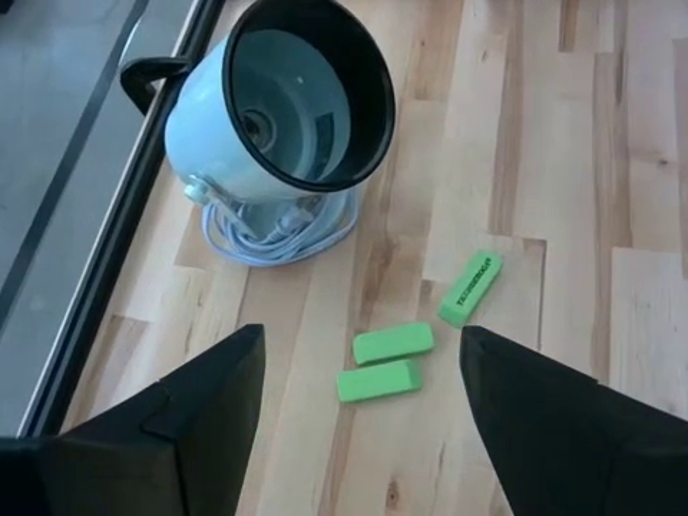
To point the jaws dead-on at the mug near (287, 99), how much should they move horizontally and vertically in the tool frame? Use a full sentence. The gripper should go 3.6 centimetres to the left and 5.1 centimetres up.
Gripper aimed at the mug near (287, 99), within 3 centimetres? No.
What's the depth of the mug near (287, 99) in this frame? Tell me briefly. Roughly 34.8 centimetres from the viewpoint.
